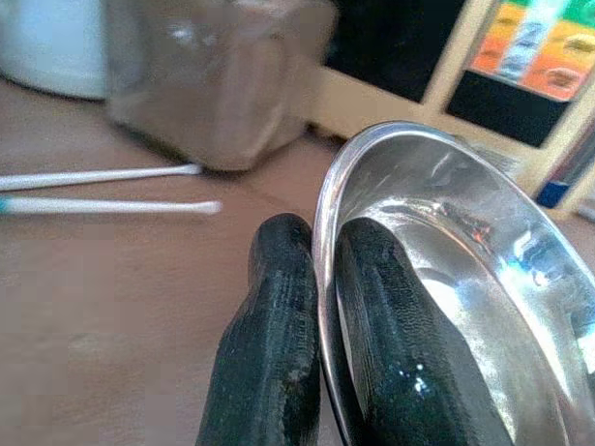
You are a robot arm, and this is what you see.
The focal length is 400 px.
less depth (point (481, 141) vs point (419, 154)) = point (419, 154)
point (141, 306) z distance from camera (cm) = 16.8
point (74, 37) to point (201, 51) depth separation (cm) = 5.4
